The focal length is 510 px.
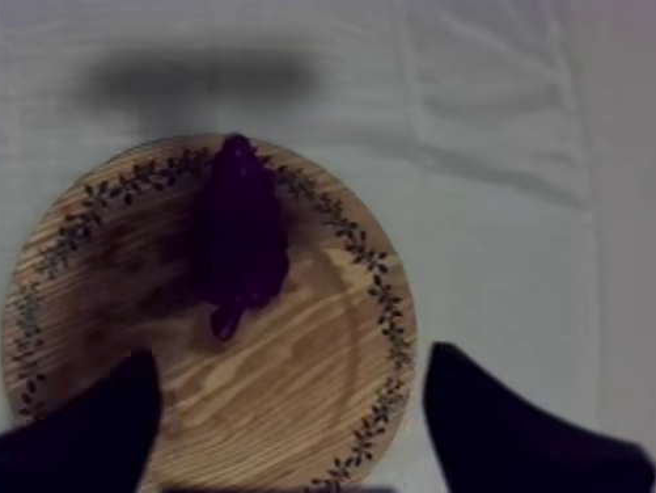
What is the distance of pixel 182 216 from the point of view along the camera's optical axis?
33.9 centimetres

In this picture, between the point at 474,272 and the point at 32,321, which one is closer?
the point at 32,321

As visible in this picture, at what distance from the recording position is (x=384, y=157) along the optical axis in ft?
1.276

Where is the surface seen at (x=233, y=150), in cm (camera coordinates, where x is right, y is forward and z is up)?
(-6.0, 31.6, 6.1)

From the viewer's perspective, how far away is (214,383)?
345 millimetres

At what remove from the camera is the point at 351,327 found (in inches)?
14.84

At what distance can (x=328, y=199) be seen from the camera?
368 mm

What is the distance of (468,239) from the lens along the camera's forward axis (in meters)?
0.416

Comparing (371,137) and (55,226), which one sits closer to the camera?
(55,226)

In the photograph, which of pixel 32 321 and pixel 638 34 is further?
pixel 638 34

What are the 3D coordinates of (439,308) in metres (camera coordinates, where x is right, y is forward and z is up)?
(0.091, 0.407, -0.051)

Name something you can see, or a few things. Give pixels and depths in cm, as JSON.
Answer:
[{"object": "grapes", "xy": [242, 236], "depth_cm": 30.9}, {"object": "board", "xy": [305, 394], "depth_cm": 36.6}]

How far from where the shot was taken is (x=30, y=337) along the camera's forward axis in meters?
0.297

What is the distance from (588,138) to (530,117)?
82 mm

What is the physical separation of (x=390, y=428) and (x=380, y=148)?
21.8 centimetres

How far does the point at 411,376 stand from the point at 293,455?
0.110 meters

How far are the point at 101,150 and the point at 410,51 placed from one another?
25.4cm

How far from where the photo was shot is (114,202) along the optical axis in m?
0.320
